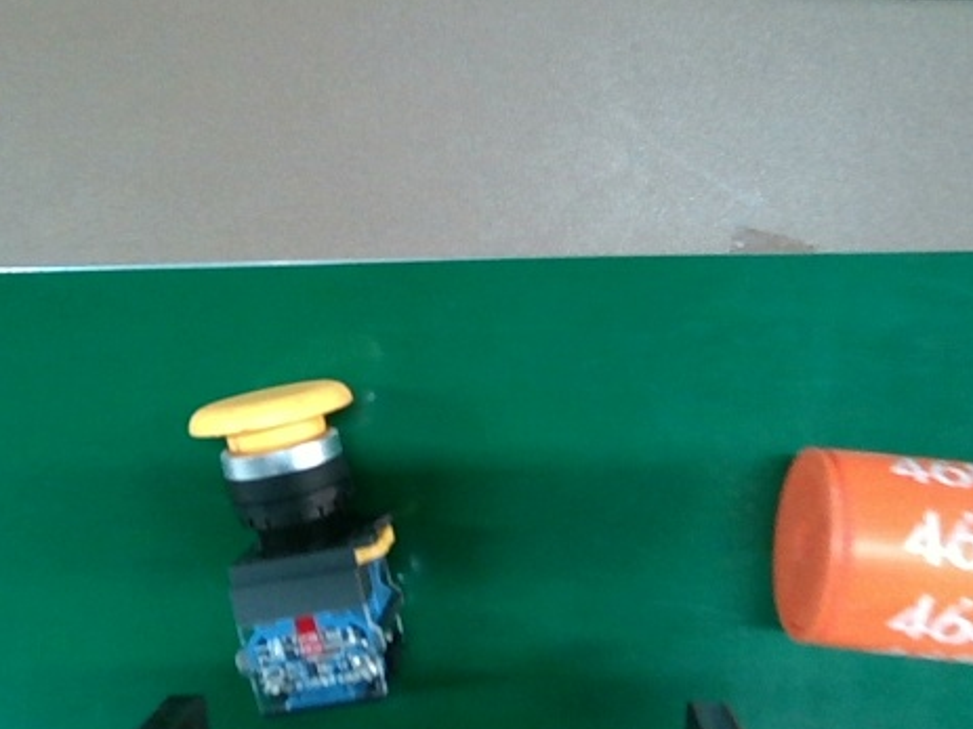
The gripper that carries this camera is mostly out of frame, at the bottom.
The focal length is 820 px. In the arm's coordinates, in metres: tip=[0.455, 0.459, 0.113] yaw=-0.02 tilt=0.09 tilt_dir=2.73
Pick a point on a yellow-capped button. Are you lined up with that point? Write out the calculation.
Yellow-capped button: pixel (272, 419)
Where the gripper would land: (481, 640)
Gap right in the picture ≈ -0.045 m
Gap up in the picture ≈ 0.060 m
Picture right, in the arm's axes = (cos(yaw), sin(yaw)) = (cos(-0.02), sin(-0.02)) = (1.000, -0.020)
Picture up, in the arm's axes = (-sin(yaw), cos(yaw)) = (0.020, 1.000)
Move = gap right × picture right + gap up × picture up = -0.045 × (1.000, -0.020) + 0.060 × (0.020, 1.000) = (-0.044, 0.061) m
Goal = tip + move = (0.455, 0.459) + (-0.044, 0.061) = (0.411, 0.520) m
Length of the move = √((-0.044)² + 0.061²) = 0.075 m
Lined up (within 0.02 m)? 0.075 ≥ 0.02, so no
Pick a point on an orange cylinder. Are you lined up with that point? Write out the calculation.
Orange cylinder: pixel (906, 555)
Where the gripper would land: (481, 640)
Gap right in the picture ≈ 0.093 m
Gap up in the picture ≈ 0.032 m
Picture right, in the arm's axes = (cos(yaw), sin(yaw)) = (cos(-0.02), sin(-0.02)) = (1.000, -0.020)
Picture up, in the arm's axes = (-sin(yaw), cos(yaw)) = (0.020, 1.000)
Move = gap right × picture right + gap up × picture up = 0.093 × (1.000, -0.020) + 0.032 × (0.020, 1.000) = (0.094, 0.030) m
Goal = tip + move = (0.455, 0.459) + (0.094, 0.030) = (0.549, 0.489) m
Length of the move = √(0.094² + 0.030²) = 0.099 m
Lined up (within 0.02 m)? 0.099 ≥ 0.02, so no
